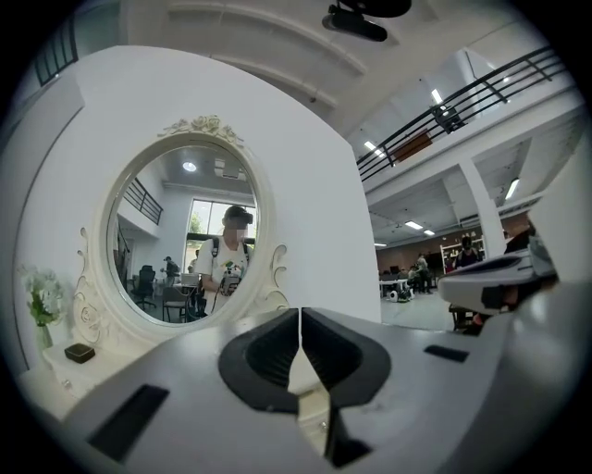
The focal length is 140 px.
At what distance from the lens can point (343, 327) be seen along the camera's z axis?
70mm

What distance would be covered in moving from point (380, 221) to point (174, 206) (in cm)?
486.6

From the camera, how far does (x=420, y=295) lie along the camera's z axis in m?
4.11

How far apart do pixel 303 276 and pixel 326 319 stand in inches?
15.00

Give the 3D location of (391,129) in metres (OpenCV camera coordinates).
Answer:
(2.959, -3.408, 3.228)

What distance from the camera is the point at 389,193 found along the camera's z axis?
7.665ft

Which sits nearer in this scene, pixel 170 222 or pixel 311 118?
pixel 170 222

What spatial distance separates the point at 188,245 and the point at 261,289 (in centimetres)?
22.8

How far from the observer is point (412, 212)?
3.65m

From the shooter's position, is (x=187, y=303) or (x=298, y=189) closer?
(x=187, y=303)

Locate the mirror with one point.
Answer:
(186,242)

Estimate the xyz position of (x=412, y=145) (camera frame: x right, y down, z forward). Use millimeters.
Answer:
(2190, -1754, 1930)

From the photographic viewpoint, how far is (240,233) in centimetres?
38.3

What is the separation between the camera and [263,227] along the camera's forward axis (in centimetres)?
37.9

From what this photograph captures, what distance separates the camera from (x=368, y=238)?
0.73 metres

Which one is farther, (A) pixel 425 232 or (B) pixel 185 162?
(A) pixel 425 232

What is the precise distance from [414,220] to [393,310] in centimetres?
321.1

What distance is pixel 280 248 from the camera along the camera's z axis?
0.39m
